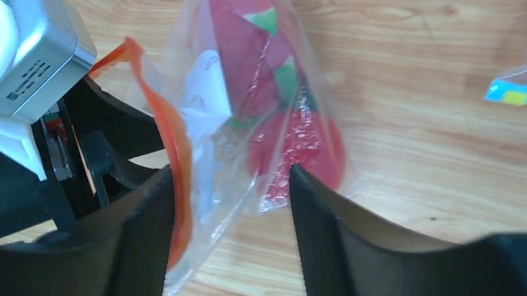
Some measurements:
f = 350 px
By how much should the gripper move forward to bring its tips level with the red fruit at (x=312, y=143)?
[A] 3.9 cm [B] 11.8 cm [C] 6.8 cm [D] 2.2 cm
C
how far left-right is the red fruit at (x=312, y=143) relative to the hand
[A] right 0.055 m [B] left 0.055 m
A
